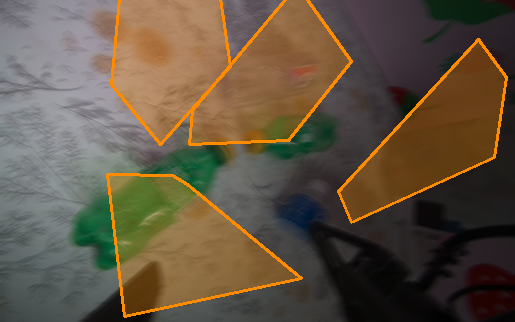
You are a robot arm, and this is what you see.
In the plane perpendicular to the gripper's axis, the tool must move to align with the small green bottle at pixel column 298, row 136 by 7.0cm right and 1.4cm up.
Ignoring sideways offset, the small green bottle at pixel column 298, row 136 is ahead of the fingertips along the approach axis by 17.7cm.
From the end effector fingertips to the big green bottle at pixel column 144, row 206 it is 11.4cm.
